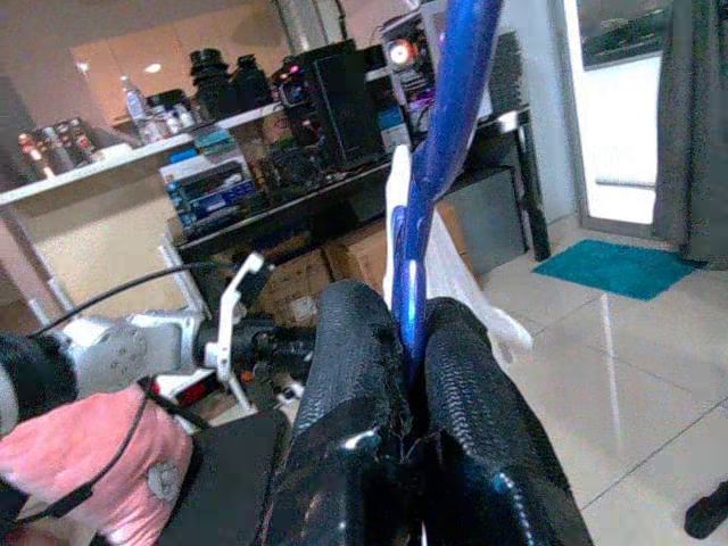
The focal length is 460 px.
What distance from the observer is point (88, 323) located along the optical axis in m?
0.396

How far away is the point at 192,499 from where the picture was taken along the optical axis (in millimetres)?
863

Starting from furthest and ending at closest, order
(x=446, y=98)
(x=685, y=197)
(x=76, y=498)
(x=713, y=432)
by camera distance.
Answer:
1. (x=685, y=197)
2. (x=713, y=432)
3. (x=76, y=498)
4. (x=446, y=98)

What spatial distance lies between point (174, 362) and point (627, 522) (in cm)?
93.0

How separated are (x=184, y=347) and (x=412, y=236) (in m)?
0.411

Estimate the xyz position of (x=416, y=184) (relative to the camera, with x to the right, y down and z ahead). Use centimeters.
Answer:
(0.9, -1.5, 8.1)

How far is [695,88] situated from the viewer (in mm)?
1267

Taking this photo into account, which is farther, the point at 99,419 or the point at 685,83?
the point at 685,83

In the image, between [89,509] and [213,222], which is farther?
[213,222]

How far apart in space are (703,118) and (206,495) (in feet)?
5.080

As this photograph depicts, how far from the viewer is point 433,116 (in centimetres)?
7.5

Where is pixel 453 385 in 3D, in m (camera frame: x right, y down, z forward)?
(0.013, 0.017, 0.066)

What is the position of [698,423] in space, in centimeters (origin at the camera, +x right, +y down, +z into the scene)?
(74.2, 34.0, 100.9)

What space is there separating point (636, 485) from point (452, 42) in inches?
45.08

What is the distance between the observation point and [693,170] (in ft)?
4.373

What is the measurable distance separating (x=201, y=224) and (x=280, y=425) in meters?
0.810

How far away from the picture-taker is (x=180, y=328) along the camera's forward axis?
17.32 inches

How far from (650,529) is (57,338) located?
3.418ft

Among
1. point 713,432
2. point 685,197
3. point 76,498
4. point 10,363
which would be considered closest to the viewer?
point 10,363

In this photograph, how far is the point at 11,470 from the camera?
28.77 inches

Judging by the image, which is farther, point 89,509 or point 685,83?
point 685,83

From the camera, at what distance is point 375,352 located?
0.070m

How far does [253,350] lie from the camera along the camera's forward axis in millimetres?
431
